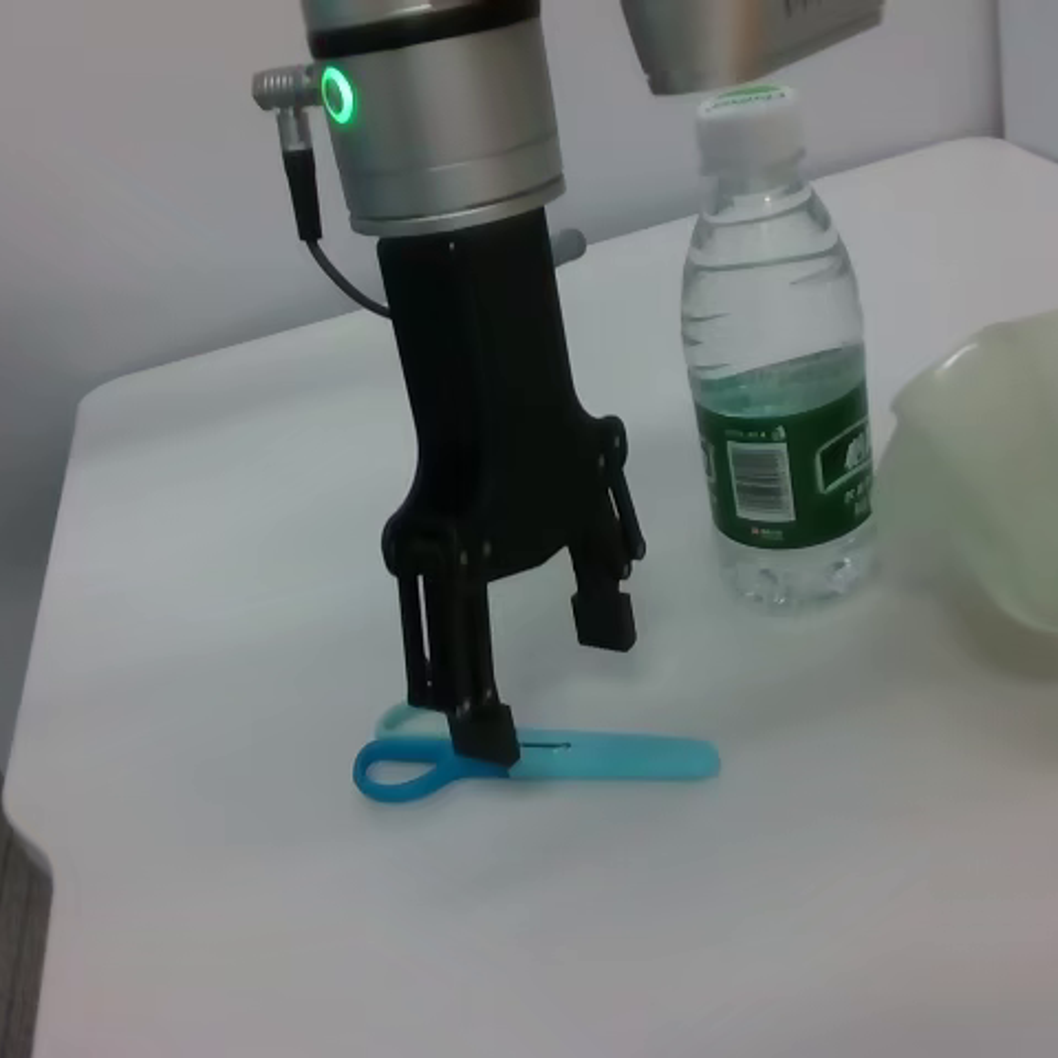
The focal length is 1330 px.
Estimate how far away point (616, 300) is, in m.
0.762
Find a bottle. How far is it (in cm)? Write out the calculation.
Pixel: (776, 375)
Opposite edges: (687, 360), (863, 330)
Span in pixels = √((863 − 687)² + (360 − 330)²) = 179 px
True span ≈ 5.8 cm
Depth = focal length × true span ÷ span in pixels = 1330 × 5.8 ÷ 179 = 43.1 cm
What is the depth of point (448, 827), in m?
0.428
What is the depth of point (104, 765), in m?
0.494
